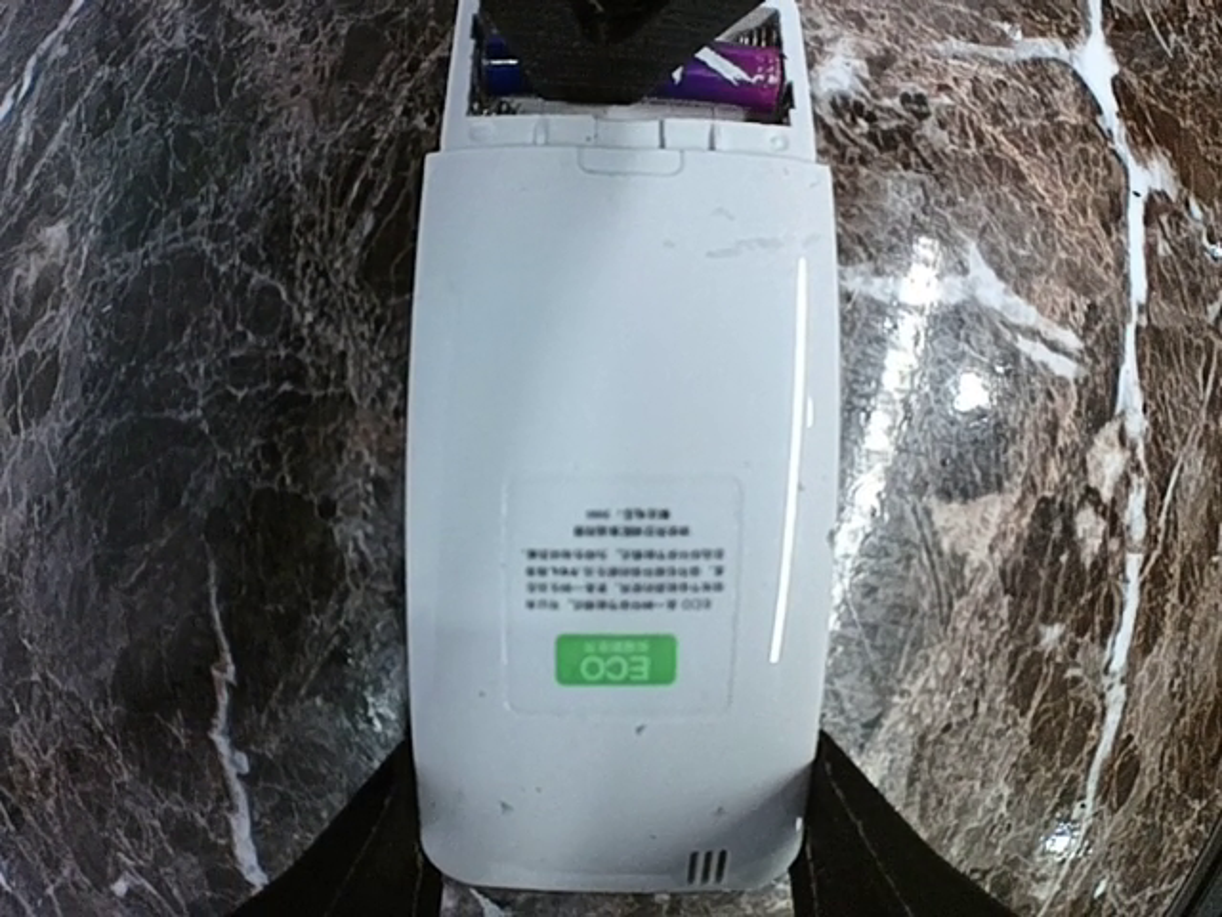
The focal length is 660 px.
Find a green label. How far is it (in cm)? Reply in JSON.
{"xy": [592, 660], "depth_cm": 7.7}
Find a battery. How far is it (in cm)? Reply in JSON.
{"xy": [728, 75], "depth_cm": 7.9}
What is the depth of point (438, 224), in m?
0.077
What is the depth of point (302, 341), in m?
0.094
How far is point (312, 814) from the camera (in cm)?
9.6
